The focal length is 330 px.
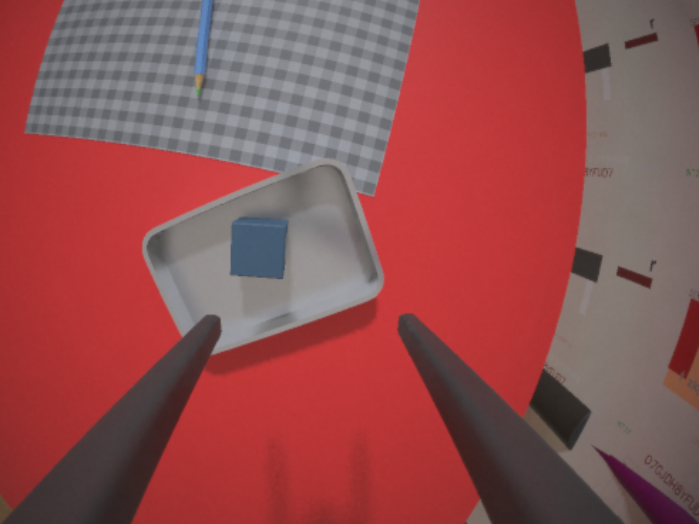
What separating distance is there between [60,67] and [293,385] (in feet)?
1.26

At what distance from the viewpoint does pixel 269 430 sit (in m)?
0.30

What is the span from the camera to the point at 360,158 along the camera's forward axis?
255mm

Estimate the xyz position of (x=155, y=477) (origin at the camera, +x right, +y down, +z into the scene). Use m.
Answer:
(-0.233, 0.272, 0.303)

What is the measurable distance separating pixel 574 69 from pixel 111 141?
0.46 metres

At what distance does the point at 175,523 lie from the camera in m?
0.33

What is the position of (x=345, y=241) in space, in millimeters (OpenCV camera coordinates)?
(-3, -16, 266)

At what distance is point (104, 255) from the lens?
23.9cm

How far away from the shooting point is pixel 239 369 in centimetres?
28.2

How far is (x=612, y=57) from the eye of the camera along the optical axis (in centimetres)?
31.5

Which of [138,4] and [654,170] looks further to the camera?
[654,170]

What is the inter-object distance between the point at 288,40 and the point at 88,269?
26.8 cm

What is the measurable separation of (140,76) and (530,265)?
39.9 cm

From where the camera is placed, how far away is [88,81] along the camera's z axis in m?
0.20

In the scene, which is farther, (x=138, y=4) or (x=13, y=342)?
(x=13, y=342)

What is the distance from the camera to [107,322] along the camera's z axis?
0.25m

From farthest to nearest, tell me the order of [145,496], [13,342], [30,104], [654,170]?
[145,496] > [654,170] > [13,342] > [30,104]
